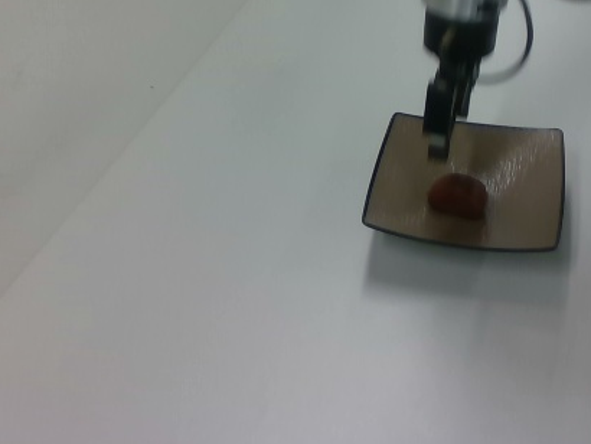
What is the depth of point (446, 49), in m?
0.885
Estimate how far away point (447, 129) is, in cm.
88.9
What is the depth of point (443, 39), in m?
0.881
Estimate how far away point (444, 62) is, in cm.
89.2
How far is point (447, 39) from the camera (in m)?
0.879
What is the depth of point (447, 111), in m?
0.879
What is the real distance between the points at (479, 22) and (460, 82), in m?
0.071
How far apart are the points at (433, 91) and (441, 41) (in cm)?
5.2
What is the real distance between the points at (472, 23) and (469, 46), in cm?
2.4
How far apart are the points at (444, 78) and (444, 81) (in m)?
0.008
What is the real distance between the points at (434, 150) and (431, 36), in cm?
12.3
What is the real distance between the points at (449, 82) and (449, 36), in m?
0.046
